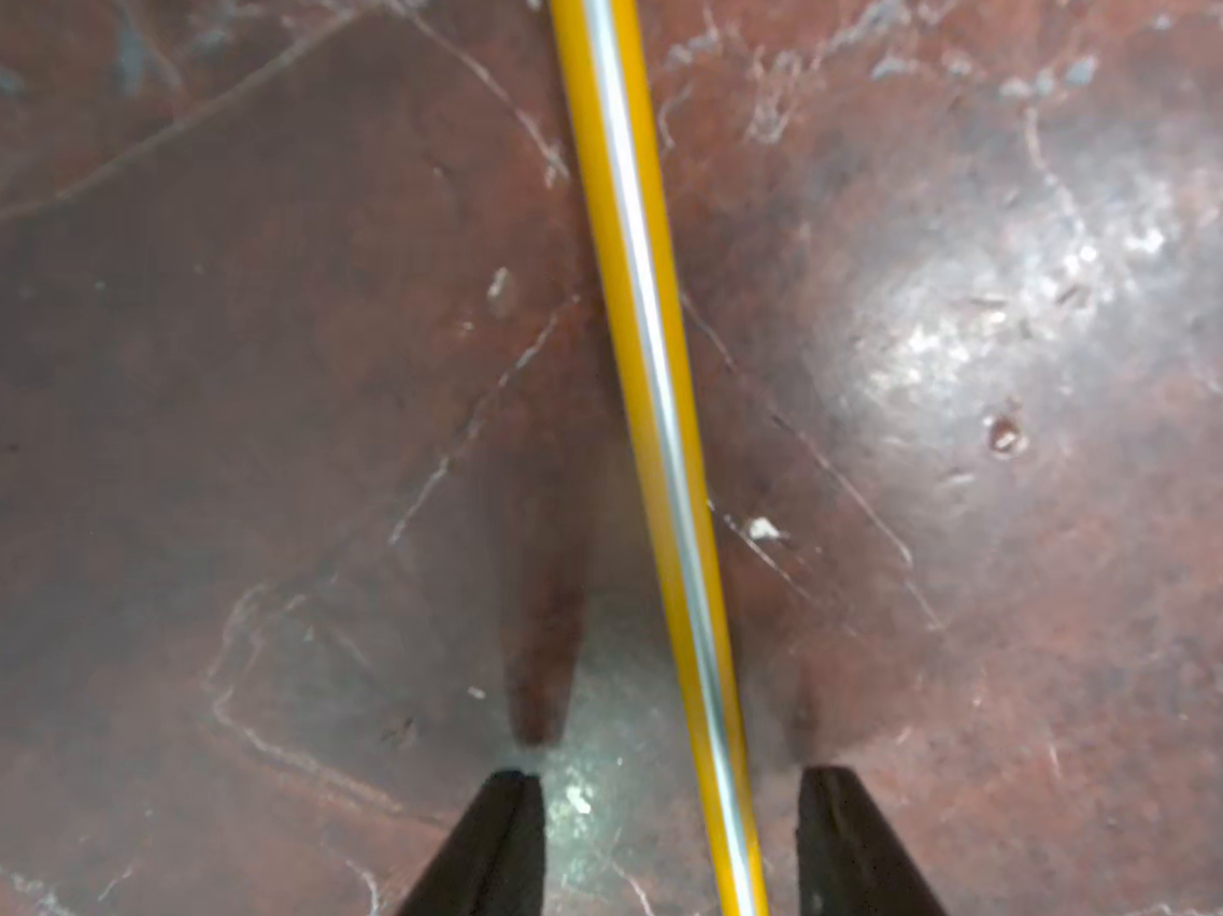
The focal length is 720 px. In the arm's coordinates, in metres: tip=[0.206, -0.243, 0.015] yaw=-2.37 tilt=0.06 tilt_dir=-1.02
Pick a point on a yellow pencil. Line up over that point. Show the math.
Yellow pencil: at (592, 0)
Spot straight below the gripper: (670, 757)
Gap right in the picture ≈ -0.007 m
Gap up in the picture ≈ 0.089 m
Picture right, in the arm's axes = (cos(yaw), sin(yaw)) = (cos(-2.37), sin(-2.37)) = (-0.717, -0.697)
Picture up, in the arm's axes = (-sin(yaw), cos(yaw)) = (0.697, -0.717)
Move = gap right · picture right + gap up · picture up = -0.007 · (-0.717, -0.697) + 0.089 · (0.697, -0.717) = (0.067, -0.059) m
Goal = tip + move = (0.206, -0.243) + (0.067, -0.059) = (0.273, -0.302) m
Distance to move = √(0.067² + (-0.059)²) = 0.089 m
Lined up before the move (within 0.02 m)? 0.089 ≥ 0.02, so no
